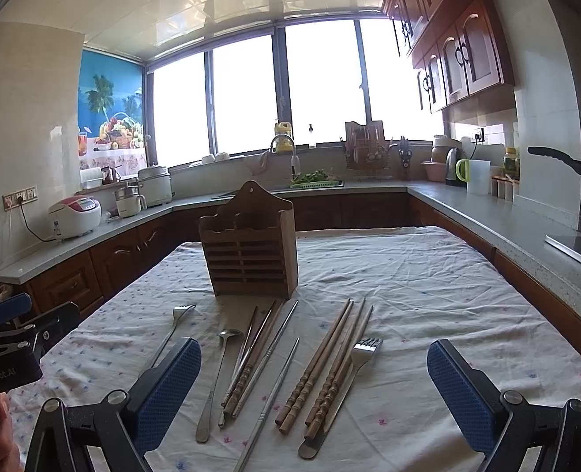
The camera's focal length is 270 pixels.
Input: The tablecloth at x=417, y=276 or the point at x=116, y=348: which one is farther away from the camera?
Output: The tablecloth at x=417, y=276, by depth.
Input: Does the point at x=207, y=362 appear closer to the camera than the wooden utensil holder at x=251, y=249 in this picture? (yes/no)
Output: yes
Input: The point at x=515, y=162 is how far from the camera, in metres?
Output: Estimated at 0.908 metres.
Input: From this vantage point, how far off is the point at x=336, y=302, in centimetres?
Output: 39.1 centimetres or so.
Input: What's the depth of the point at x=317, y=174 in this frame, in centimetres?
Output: It's roughly 159.5 centimetres from the lens.
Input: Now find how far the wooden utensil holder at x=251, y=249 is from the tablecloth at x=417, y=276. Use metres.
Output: Estimated: 0.287 metres.
